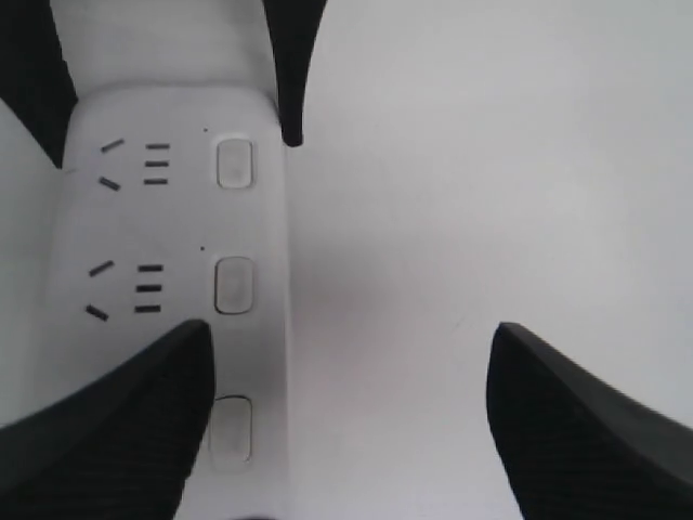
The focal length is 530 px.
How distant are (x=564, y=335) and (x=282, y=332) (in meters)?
0.105

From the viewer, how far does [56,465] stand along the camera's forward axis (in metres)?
0.060

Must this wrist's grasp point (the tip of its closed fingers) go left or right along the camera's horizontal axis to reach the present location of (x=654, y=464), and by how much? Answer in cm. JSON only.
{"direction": "right", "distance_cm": 3.5}

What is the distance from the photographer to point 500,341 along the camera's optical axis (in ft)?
0.367

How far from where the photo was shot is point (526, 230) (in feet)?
0.671

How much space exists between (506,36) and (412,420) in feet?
0.528

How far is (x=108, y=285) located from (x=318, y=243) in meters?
0.072

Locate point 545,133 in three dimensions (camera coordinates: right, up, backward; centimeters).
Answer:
(8.1, 4.1, -21.7)

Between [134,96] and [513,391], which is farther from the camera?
[134,96]

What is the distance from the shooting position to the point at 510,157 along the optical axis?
0.213 m

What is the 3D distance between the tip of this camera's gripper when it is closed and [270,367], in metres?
0.043

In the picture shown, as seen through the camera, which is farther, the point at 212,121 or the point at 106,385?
the point at 212,121

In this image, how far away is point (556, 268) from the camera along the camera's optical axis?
0.661 ft

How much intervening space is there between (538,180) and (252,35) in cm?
12.8

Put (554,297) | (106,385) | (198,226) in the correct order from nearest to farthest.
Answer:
(106,385), (198,226), (554,297)

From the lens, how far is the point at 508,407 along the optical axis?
10.8 centimetres

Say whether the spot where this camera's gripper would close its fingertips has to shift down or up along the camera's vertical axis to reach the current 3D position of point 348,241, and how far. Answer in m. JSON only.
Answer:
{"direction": "up", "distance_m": 0.031}

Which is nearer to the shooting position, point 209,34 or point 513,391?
point 513,391

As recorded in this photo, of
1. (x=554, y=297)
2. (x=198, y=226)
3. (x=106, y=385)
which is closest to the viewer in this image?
(x=106, y=385)

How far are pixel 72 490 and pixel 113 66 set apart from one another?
18.4 cm

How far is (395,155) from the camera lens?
0.209 meters

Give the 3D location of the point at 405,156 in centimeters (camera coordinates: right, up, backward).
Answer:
(2.4, 3.1, -20.9)

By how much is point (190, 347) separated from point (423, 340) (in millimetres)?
106

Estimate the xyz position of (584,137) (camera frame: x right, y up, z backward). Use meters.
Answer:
(0.097, 0.040, -0.218)

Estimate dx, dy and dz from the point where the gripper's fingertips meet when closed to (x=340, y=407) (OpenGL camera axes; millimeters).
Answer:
(-3, -25, -62)

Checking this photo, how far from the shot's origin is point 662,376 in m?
0.193

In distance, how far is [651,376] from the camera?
0.193m
